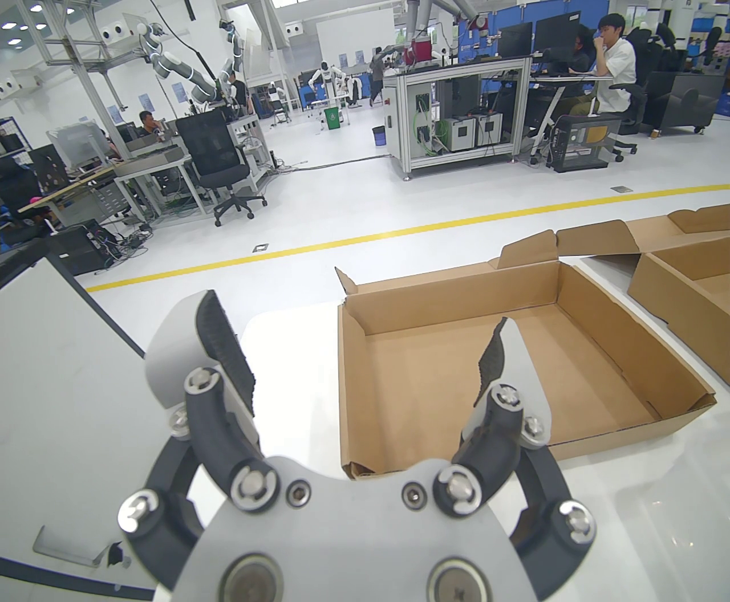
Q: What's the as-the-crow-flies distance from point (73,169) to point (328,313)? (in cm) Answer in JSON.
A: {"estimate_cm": 434}
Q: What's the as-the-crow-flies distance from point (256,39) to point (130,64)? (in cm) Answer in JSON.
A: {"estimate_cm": 263}
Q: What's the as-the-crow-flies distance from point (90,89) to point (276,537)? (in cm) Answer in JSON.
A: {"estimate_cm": 504}
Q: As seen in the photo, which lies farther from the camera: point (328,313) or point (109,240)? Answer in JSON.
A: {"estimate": "point (109,240)"}
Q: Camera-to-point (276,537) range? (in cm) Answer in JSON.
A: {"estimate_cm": 5}
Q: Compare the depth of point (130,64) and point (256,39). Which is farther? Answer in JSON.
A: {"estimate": "point (256,39)"}
